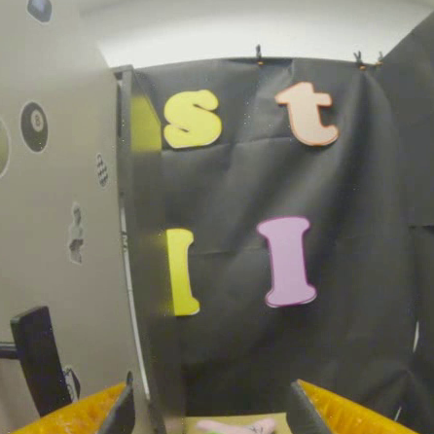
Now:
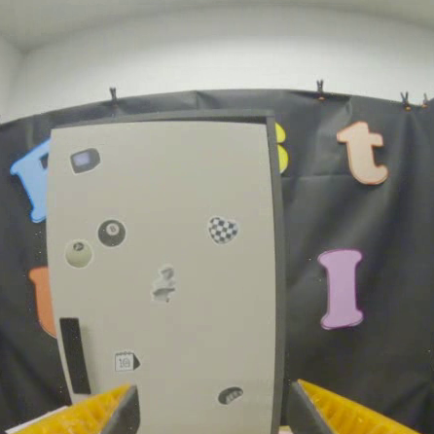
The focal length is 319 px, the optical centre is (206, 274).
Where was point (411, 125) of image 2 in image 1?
[366, 84]
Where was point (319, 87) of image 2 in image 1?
[257, 52]
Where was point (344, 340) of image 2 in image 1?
[297, 320]
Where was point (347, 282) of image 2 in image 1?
[294, 254]
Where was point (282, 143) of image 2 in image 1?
[214, 110]
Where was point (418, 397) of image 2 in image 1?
[394, 388]
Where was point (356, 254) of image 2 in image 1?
[302, 221]
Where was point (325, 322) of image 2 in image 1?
[270, 299]
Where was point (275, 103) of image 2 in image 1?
[210, 72]
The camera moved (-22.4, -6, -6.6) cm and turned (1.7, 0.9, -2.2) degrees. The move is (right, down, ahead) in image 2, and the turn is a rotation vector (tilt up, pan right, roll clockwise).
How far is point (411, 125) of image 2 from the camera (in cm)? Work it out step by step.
Same point in image 1: (366, 84)
Lens distortion: too large to triangulate
Depth ≈ 94.9 cm
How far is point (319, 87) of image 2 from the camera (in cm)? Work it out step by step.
Same point in image 1: (257, 52)
Lens distortion: too large to triangulate
Depth ≈ 96.2 cm
